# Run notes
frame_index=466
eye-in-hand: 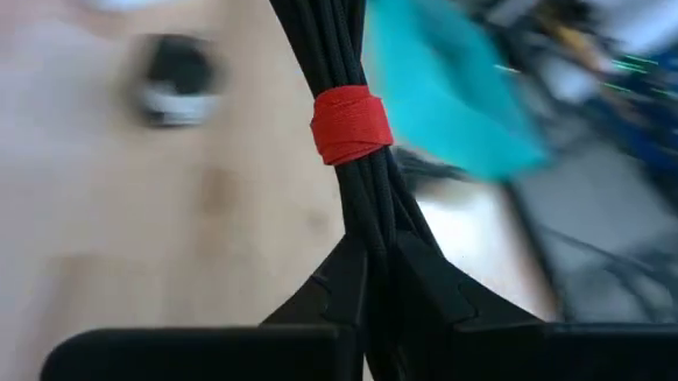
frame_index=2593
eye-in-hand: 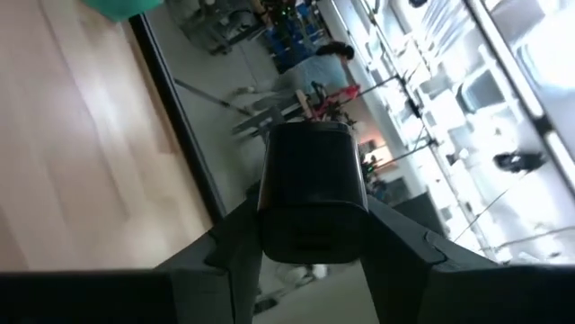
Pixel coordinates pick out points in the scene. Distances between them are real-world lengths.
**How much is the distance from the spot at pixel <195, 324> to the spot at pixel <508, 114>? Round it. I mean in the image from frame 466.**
42 cm.

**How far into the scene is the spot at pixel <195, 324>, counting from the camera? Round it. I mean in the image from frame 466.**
16 cm.

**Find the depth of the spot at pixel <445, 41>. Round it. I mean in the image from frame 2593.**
353 cm.

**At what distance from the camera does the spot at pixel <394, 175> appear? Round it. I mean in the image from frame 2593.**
386 cm.

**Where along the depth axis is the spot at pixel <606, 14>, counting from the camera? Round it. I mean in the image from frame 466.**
323 cm.

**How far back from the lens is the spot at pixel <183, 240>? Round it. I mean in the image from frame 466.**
18 cm.

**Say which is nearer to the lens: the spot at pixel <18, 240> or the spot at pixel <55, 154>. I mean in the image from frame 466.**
The spot at pixel <18, 240>.

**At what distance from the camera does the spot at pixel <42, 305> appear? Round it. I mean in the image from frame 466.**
14 cm.

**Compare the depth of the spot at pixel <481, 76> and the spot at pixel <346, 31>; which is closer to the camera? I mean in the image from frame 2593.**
The spot at pixel <481, 76>.

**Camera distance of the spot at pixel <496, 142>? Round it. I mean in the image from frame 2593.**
307 cm.

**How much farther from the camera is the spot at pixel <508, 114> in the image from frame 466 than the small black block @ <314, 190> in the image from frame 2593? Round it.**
36 cm.

